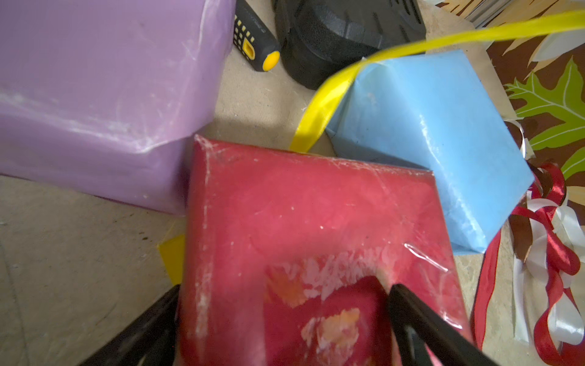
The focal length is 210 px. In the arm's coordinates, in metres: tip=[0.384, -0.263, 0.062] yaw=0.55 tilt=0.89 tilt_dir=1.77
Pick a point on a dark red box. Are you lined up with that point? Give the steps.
Dark red box: at (317, 206)
Spot straight below the gripper: (291, 297)
Gap right in the image ≈ 0.001 m
Gap up in the image ≈ 0.034 m
Image right, in the arm's axes = (cos(yaw), sin(yaw)) = (cos(0.55), sin(0.55)) = (0.853, 0.523)
Image up, in the arm's axes = (-sin(yaw), cos(yaw)) = (-0.523, 0.853)
Move = gap right × image right + gap up × image up = 0.001 × (0.853, 0.523) + 0.034 × (-0.523, 0.853) = (-0.017, 0.030) m
Goal = tip + move = (0.384, -0.263) + (-0.017, 0.030) = (0.367, -0.233) m
Length of the move = √((-0.017)² + 0.030²) = 0.034 m
Lined up (within 0.02 m)? 0.034 ≥ 0.02, so no
